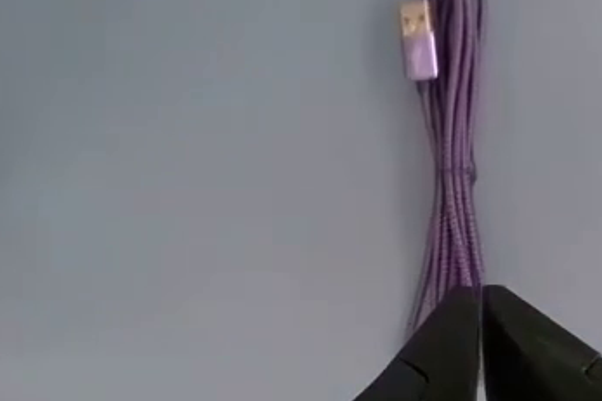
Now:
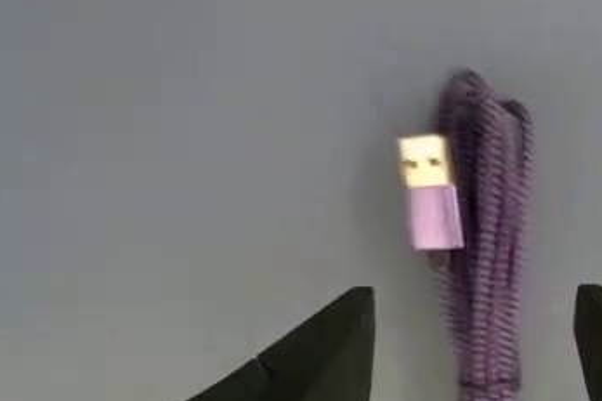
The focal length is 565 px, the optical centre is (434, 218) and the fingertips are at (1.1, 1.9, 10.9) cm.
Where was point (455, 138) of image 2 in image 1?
[435, 4]
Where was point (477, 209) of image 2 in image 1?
[449, 55]
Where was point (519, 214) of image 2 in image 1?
[475, 60]
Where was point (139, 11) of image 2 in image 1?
out of view
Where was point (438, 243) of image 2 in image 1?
[422, 76]
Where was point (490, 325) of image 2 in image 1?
[455, 134]
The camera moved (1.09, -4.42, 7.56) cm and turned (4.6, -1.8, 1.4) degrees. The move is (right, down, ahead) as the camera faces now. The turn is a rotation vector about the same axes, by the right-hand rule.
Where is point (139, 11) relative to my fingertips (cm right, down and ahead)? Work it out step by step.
Same point in image 1: out of view, so can't triangulate
Depth ≈ 14.8 cm
Right of the camera = (x − centre x) × depth ÷ focal length = (139 − 434) × 14.8 ÷ 565 = -7.7 cm
Down from the camera = (y − centre y) × depth ÷ focal length = (11 − 218) × 14.8 ÷ 565 = -5.4 cm
Offset = (right, down, depth) − fingertips = (-7.7, -5.4, 14.8) − (1.1, 1.9, 10.9) = (-8.8, -7.3, 3.9) cm
Would closing now pinch that exact spot? no
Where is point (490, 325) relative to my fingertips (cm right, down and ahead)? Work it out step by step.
Same point in image 1: (455, 134)
Lens distortion: small
Without the rotation = (455, 134) rotated by (-4.6, 1.8, -1.4) degrees = (471, 179)
Disparity in y = 179 − 325 = -146 px
Pixels from centre = 179 − 218 = -39 px
Depth = (focal length × move down − pixels from centre × move ahead) ÷ disparity = (565 × (-4.42) − (-39) × 7.56) ÷ (-146) = (-2497.3 − (-294.84)) ÷ (-146) = -2202.46 ÷ (-146) = 15.1 cm
Right of the camera = (x − centre x) × depth ÷ focal length = (490 − 434) × 15.1 ÷ 565 = 1.5 cm
Down from the camera = (y − centre y) × depth ÷ focal length = (325 − 218) × 15.1 ÷ 565 = 2.9 cm
Offset = (right, down, depth) − fingertips = (1.5, 2.9, 15.1) − (1.1, 1.9, 10.9) = (0.4, 1.0, 4.2) cm
Would closing now pinch that exact spot? no
